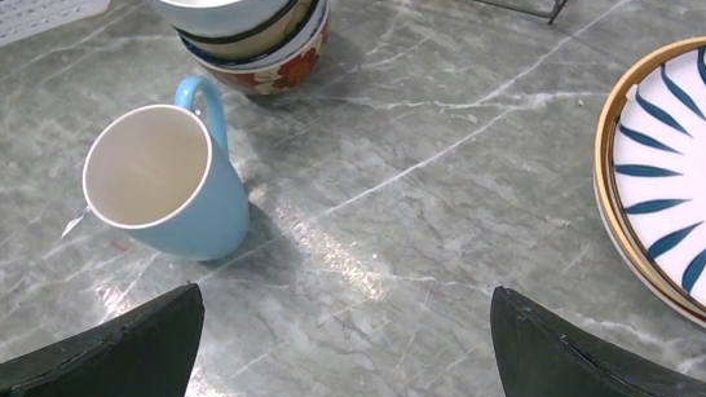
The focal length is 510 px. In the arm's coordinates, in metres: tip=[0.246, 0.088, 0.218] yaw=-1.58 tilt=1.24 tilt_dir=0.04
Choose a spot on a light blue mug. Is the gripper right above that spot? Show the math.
Light blue mug: pixel (160, 180)
Spot straight below the gripper: (396, 373)
Gap right in the image ≈ -0.158 m
Gap up in the image ≈ 0.126 m
Image right, in the arm's axes = (cos(yaw), sin(yaw)) = (cos(-1.58), sin(-1.58)) = (-0.009, -1.000)
Image up, in the arm's axes = (-sin(yaw), cos(yaw)) = (1.000, -0.009)
Move = gap right × image right + gap up × image up = -0.158 × (-0.009, -1.000) + 0.126 × (1.000, -0.009) = (0.127, 0.157) m
Goal = tip + move = (0.246, 0.088) + (0.127, 0.157) = (0.373, 0.245) m
Length of the move = √(0.127² + 0.157²) = 0.202 m
Lined up (within 0.02 m)? 0.202 ≥ 0.02, so no
